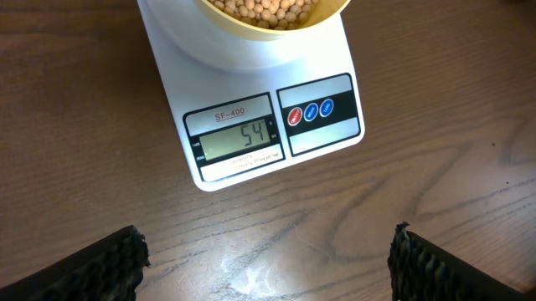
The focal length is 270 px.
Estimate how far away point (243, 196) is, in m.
0.229
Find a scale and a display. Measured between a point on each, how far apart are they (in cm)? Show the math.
Scale: at (263, 95), depth ≈ 20.9 cm
Display: at (239, 138), depth ≈ 20.8 cm
Offset across the image ≈ 3.8 cm
Depth offset = 20.9 − 20.8 = 0.1 cm
Total distance = √(offset across the image² + depth offset²) = √(3.8² + 0.1²) = 3.8 cm
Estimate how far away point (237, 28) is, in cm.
14.8
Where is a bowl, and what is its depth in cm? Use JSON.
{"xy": [231, 28], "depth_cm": 14.9}
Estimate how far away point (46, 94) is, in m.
0.191
